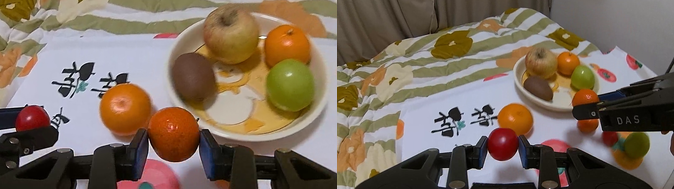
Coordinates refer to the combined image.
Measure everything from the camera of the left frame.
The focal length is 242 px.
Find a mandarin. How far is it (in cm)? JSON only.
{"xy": [287, 45], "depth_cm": 25.7}
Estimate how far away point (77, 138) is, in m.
0.28
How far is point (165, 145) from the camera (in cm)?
13.2
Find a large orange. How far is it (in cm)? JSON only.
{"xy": [125, 109], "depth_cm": 24.5}
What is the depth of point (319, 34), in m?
0.56
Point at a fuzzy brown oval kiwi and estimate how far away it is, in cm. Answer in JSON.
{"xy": [193, 82], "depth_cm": 25.9}
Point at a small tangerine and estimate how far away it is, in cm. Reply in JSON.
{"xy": [174, 133], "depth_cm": 13.1}
